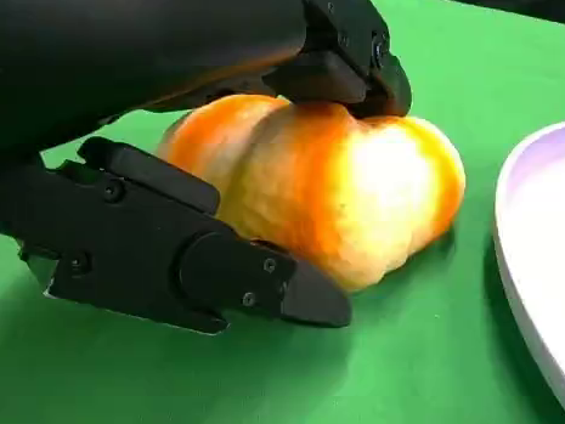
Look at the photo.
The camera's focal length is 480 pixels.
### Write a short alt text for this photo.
A black robot gripper reaches around a rounded orange and cream item on a green surface.

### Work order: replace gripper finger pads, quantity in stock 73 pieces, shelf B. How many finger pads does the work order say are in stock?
The work order says 73 pieces are in stock.

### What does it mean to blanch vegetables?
Boil briefly, then cool in ice water

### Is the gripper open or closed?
The gripper is partly open, with its fingers on either side of an item.

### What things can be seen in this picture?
There is a black gripper, a puffy orange and cream object that looks like bread, part of a pale round dish, and a green surface.

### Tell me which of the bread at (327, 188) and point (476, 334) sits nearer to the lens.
I'd say the bread at (327, 188).

